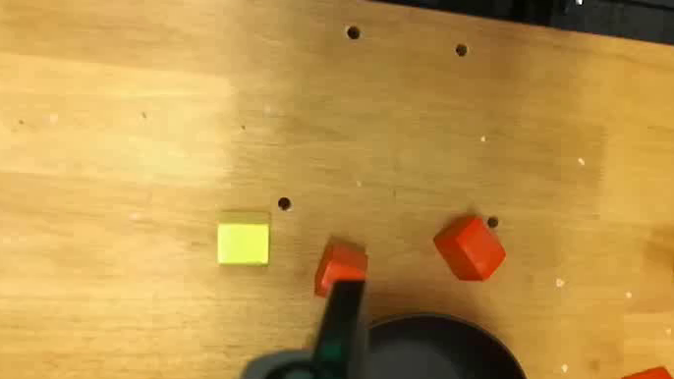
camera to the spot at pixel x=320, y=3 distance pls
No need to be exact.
About 21 in.
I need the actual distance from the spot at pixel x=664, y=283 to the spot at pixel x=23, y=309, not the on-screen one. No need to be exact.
About 19 in.
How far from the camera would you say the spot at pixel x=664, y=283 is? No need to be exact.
About 22 in.
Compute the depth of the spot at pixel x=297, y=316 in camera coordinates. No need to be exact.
About 21 in.
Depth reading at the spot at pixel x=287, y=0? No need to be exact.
About 21 in.
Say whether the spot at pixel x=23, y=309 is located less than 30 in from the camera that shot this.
Yes.
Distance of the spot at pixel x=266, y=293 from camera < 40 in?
Yes.
